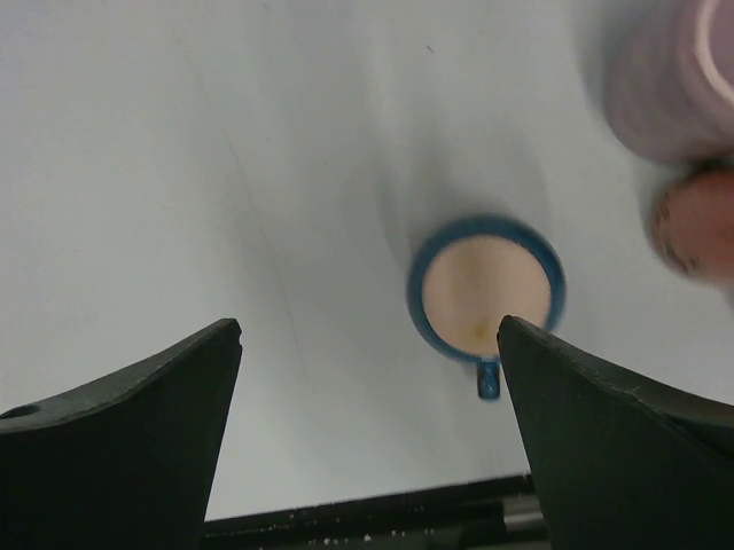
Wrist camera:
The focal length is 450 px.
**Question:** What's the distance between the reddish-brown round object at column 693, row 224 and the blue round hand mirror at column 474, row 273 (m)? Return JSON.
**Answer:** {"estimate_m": 0.113}

